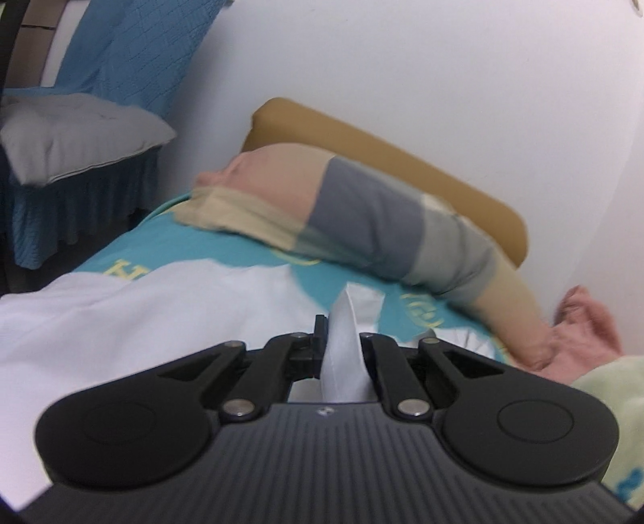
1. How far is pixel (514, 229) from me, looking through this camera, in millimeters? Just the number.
758
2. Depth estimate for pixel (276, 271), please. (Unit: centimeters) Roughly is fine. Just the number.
28
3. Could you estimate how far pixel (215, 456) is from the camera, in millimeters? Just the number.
42
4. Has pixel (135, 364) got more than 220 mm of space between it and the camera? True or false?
false
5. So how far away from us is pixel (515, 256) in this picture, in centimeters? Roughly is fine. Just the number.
76
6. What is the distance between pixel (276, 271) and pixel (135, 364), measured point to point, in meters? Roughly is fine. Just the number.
0.16
